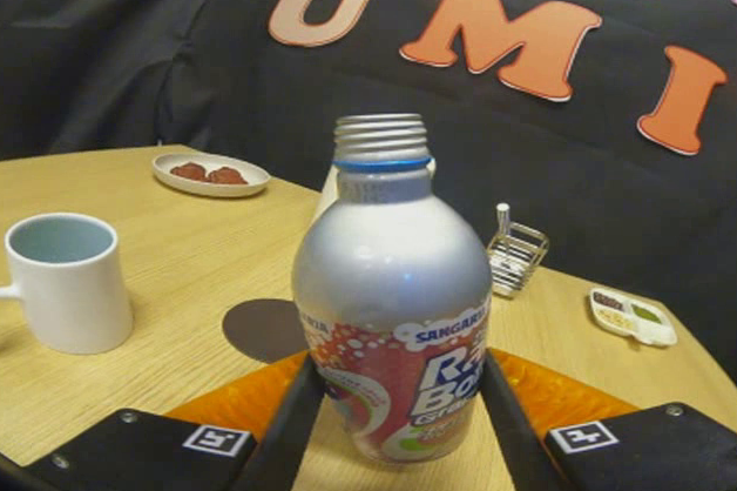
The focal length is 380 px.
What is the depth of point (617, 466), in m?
0.055
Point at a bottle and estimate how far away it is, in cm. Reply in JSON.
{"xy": [392, 286], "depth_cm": 9.8}
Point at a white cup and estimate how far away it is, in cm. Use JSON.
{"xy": [68, 288], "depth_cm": 13.9}
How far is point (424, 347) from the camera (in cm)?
10.4
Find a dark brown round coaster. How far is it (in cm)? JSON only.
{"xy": [262, 321], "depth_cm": 27.7}
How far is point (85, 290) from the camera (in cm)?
14.9
